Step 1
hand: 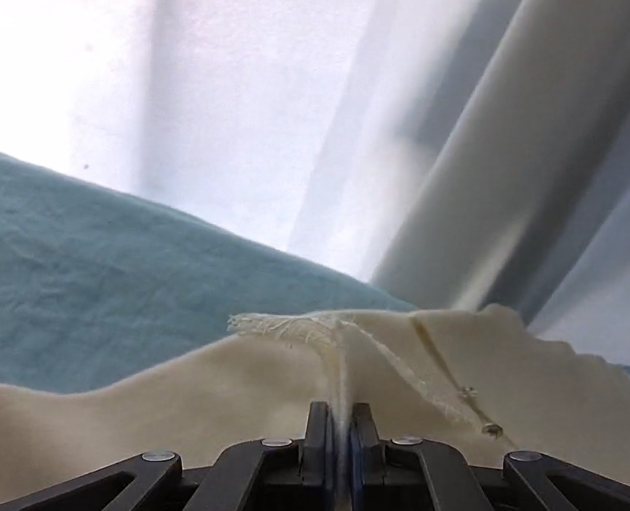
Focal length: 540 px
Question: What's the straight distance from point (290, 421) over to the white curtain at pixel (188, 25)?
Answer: 0.238 m.

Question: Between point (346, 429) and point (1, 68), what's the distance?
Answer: 0.364 m.

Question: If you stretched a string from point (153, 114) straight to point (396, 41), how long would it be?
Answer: 0.167 m.

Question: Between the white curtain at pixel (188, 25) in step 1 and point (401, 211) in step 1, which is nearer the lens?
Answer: The white curtain at pixel (188, 25) in step 1.

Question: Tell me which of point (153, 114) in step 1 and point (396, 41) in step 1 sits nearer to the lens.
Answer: Point (396, 41) in step 1.

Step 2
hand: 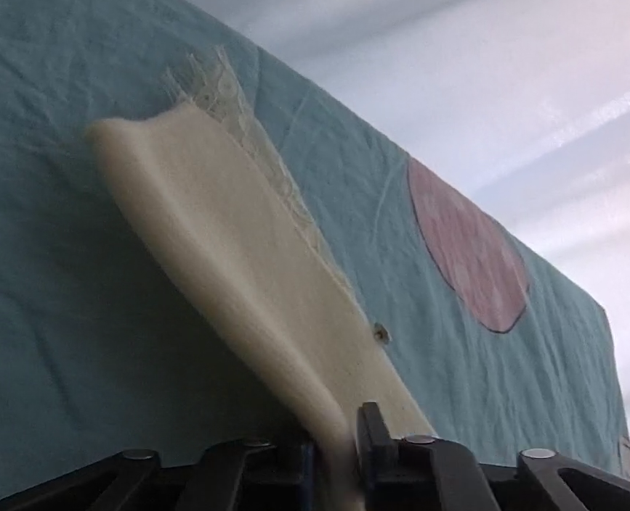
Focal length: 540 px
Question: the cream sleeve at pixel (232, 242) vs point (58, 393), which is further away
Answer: The cream sleeve at pixel (232, 242).

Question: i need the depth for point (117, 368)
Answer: 0.135 m.

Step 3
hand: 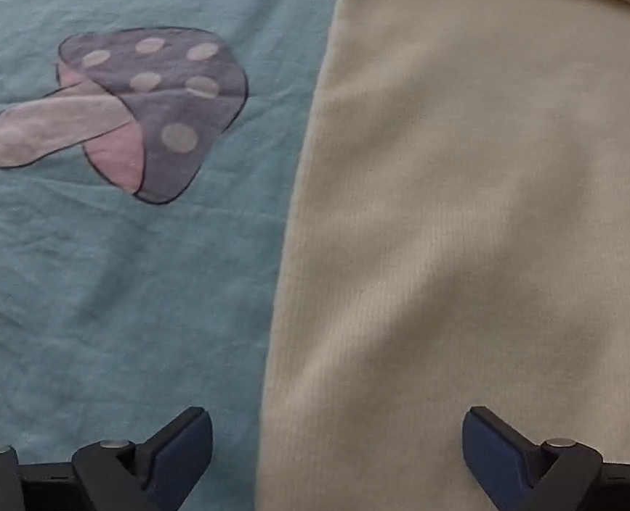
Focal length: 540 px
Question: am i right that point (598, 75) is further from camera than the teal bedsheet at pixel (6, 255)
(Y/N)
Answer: Y.

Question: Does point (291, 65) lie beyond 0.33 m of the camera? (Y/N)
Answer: N.

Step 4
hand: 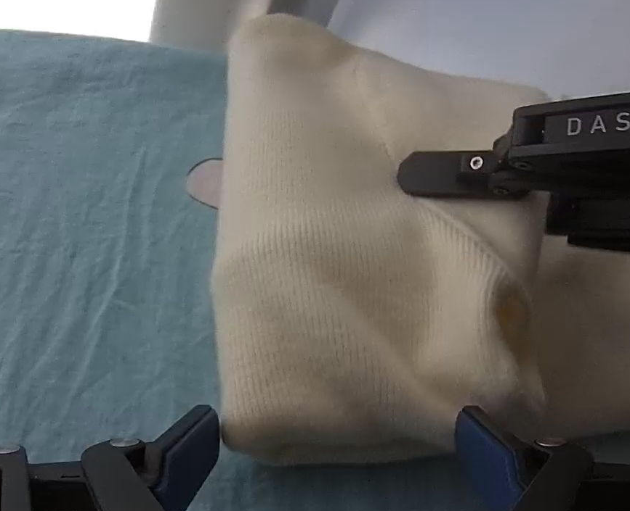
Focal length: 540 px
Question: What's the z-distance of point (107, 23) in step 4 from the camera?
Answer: 0.372 m.

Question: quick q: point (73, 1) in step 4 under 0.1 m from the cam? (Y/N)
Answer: N.

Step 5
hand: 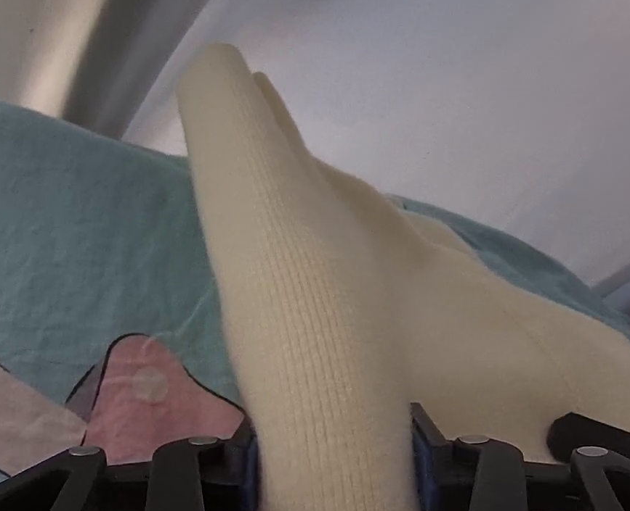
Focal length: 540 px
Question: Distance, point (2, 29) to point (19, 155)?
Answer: 0.095 m.

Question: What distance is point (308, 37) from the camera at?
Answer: 0.320 m.

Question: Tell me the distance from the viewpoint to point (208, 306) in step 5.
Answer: 0.215 m.

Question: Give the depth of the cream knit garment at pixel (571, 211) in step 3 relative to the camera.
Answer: 0.202 m.

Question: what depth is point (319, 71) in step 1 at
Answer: 0.318 m.

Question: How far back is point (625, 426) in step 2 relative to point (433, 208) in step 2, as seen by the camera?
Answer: 0.118 m.

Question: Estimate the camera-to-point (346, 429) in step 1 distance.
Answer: 0.130 m.

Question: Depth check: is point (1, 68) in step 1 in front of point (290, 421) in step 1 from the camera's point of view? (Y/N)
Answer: N.

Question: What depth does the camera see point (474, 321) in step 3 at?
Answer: 0.179 m.

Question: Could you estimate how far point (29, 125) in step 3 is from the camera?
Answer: 0.245 m.

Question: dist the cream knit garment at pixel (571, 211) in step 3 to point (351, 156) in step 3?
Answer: 0.093 m.

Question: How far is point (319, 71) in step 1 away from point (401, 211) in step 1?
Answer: 0.110 m.

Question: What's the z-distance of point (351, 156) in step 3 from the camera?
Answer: 0.218 m.

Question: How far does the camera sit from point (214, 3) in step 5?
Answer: 0.286 m.

